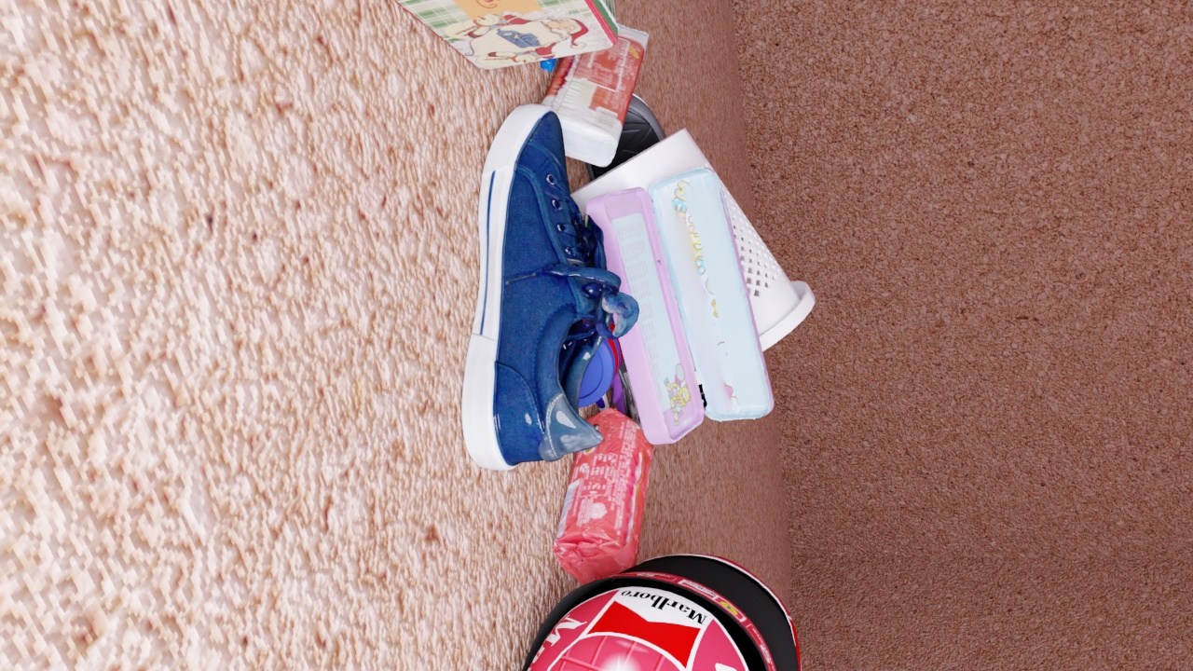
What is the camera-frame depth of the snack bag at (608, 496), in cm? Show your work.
Edges: (623, 413), (585, 584)
Real span parallel to the image plane ~ 15.7 cm
Span in the image = sqrt((623 - 585)**2 + (584 - 413)**2) = 175 px
Focal length ~ 860 px
Depth = focal length * real span / span in the image = 860 * 15.7 / 175 = 77.2 cm
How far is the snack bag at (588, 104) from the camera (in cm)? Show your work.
Edges: (617, 24), (578, 160)
Real span parallel to the image plane ~ 13.5 cm
Span in the image = sqrt((617 - 578)**2 + (160 - 24)**2) = 141 px
Depth = focal length * real span / span in the image = 860 * 13.5 / 141 = 82.3 cm
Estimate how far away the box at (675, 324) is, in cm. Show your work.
Edges: (659, 180), (722, 422)
Real span parallel to the image plane ~ 20.4 cm
Span in the image = sqrt((722 - 659)**2 + (422 - 180)**2) = 250 px
Depth = focal length * real span / span in the image = 860 * 20.4 / 250 = 70.2 cm
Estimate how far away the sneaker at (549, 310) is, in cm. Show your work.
Edges: (542, 105), (510, 469)
Real span parallel to the image plane ~ 26.8 cm
Span in the image = sqrt((542 - 510)**2 + (469 - 105)**2) = 365 px
Depth = focal length * real span / span in the image = 860 * 26.8 / 365 = 63.1 cm
